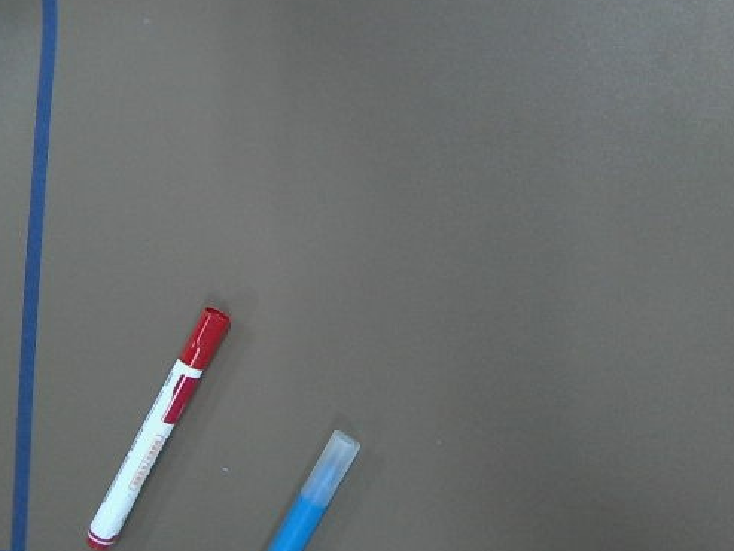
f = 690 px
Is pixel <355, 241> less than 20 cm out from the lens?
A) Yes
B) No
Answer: B) No
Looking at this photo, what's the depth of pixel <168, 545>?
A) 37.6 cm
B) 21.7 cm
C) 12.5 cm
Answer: A) 37.6 cm
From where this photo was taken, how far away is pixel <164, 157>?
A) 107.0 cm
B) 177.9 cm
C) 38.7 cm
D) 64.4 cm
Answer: C) 38.7 cm
